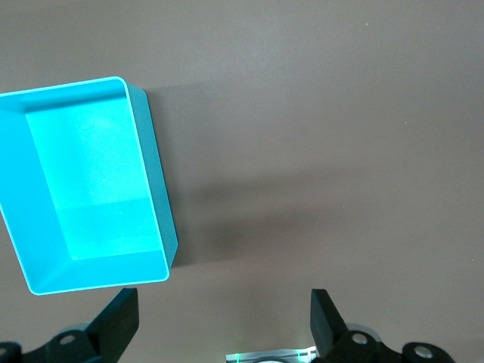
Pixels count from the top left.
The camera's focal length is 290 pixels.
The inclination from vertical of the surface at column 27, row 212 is 1 degree.
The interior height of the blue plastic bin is 4 in.
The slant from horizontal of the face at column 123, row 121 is 1 degree.
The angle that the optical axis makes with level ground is 77 degrees.
